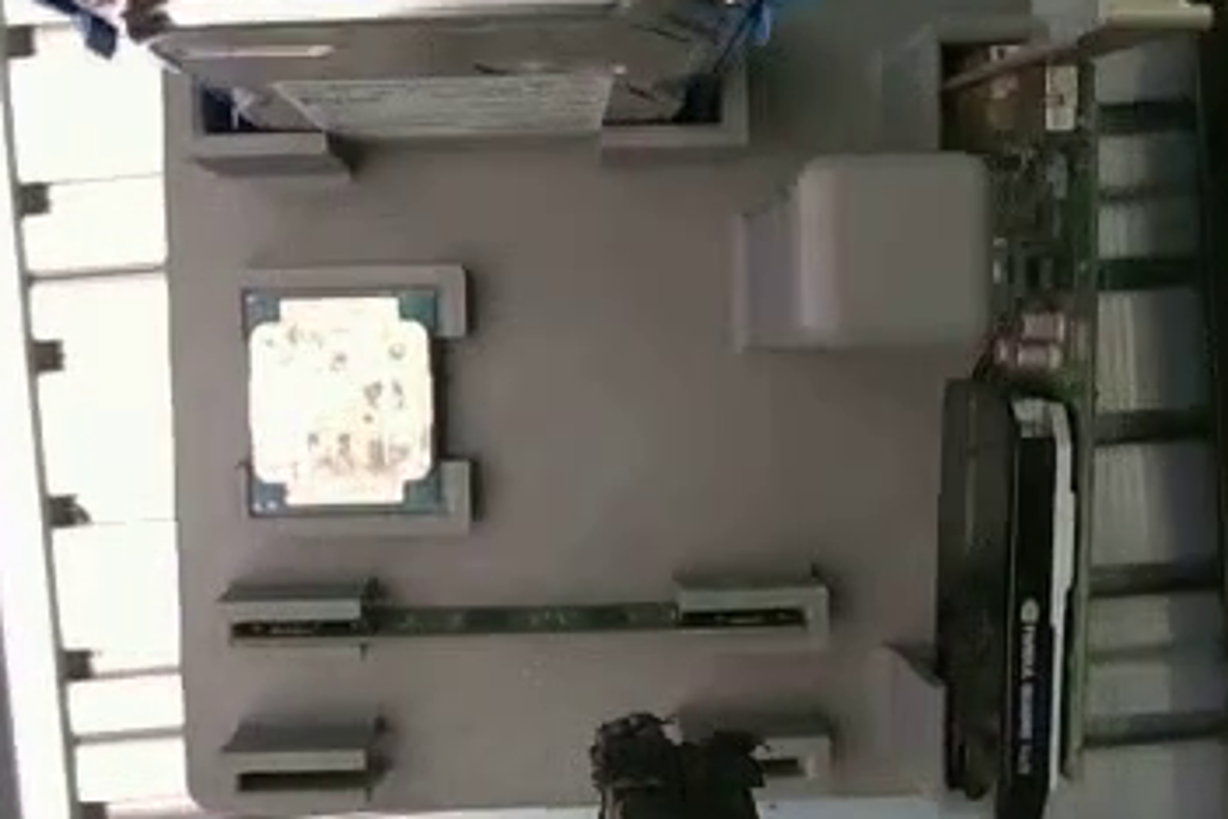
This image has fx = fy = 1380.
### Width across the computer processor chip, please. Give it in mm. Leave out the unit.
43

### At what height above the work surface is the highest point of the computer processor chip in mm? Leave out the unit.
18

